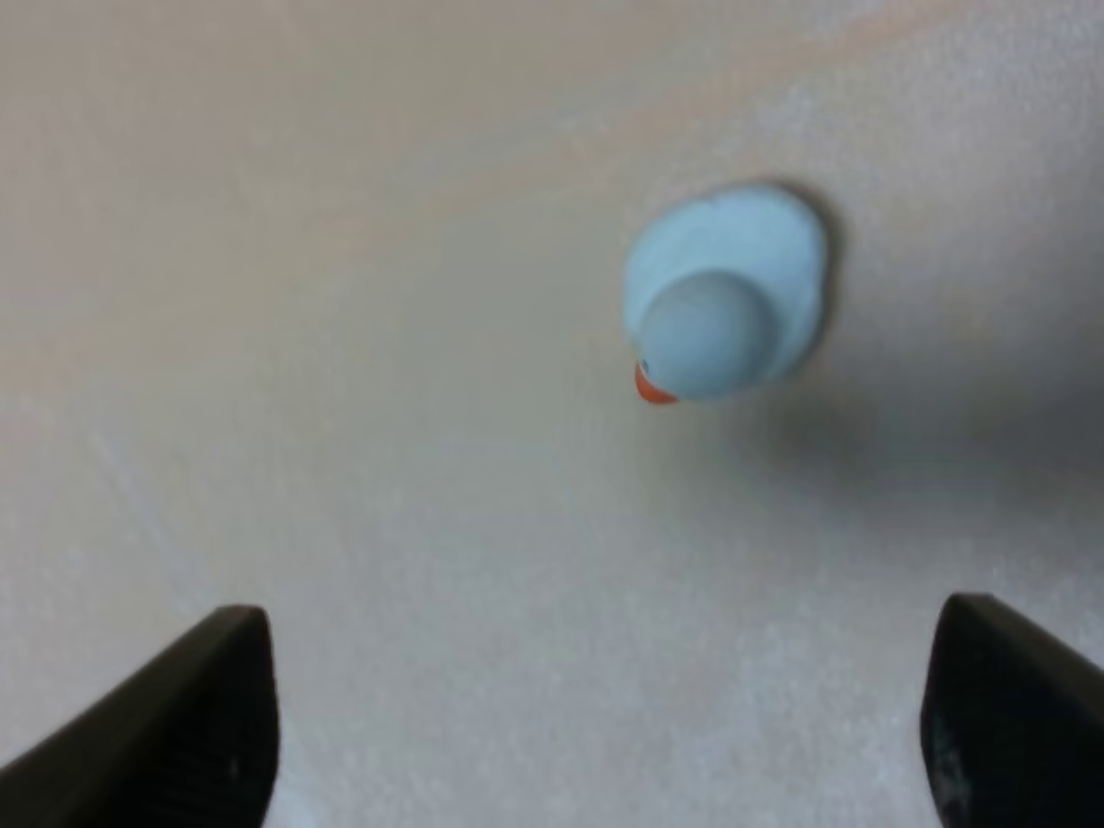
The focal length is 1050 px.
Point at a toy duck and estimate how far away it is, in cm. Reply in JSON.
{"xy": [723, 302], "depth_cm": 22.4}
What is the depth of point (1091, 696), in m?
0.085
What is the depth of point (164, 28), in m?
0.257
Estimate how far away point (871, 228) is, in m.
0.257
